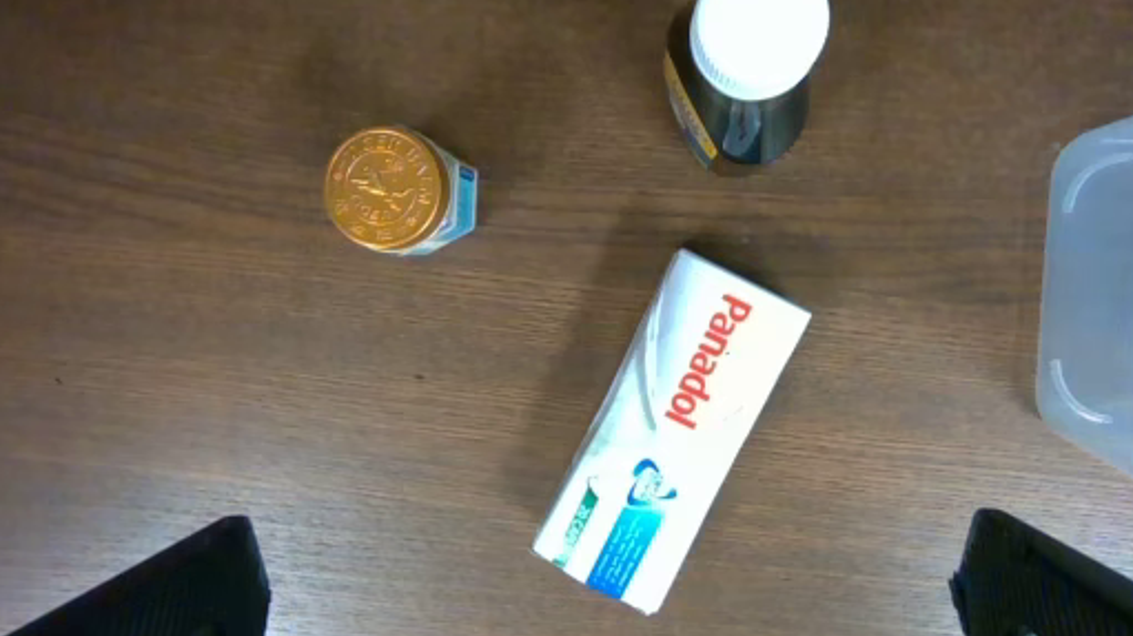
In the camera image, the small gold-lidded jar near <402, 189> is absent from which side of the white cap near <761, 7>: right or left?
=> right
Which way, right or left, is the correct direction to pan the camera to centre the white cap near <761, 7>?
=> right
After rotating the image 180 degrees, would the small gold-lidded jar near <402, 189> be shown lower than the white cap near <761, 7>?
=> no
